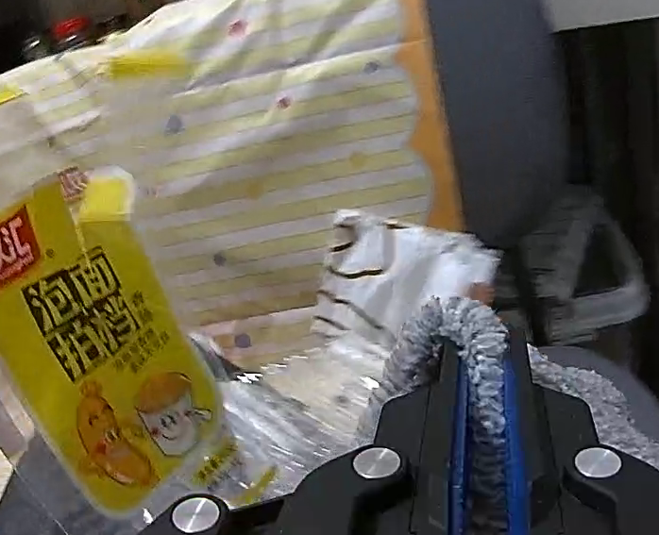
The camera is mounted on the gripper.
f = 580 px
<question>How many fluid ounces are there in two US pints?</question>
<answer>Two US pints equal 32 US fluid ounces.</answer>
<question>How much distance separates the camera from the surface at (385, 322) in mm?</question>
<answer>497</answer>
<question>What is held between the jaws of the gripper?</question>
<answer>A fuzzy grey cloth</answer>
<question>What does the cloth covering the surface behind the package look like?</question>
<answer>It is a pale cloth with yellow stripes, colourful dots and an orange scalloped edge.</answer>
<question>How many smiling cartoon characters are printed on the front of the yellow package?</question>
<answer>Two</answer>
